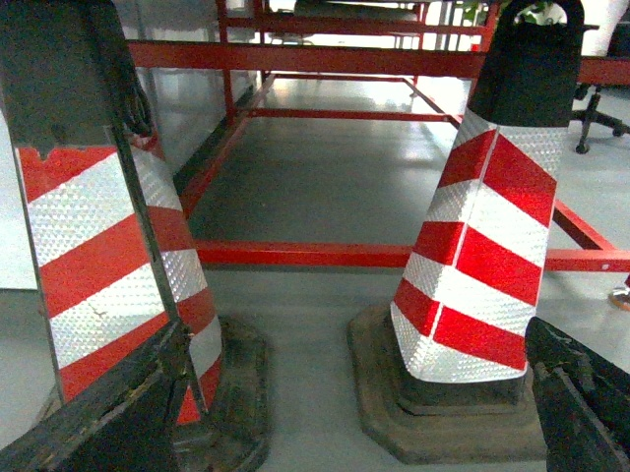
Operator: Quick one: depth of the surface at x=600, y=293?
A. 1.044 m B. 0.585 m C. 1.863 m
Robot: A
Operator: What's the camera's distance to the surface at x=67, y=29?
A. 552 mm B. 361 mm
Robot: B
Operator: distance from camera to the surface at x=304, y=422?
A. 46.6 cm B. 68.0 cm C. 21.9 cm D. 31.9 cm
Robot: B
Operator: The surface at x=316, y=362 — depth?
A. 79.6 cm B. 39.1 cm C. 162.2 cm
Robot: A
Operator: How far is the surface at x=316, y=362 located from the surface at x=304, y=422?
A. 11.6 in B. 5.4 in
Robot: B
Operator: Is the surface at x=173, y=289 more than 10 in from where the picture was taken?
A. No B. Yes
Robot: B
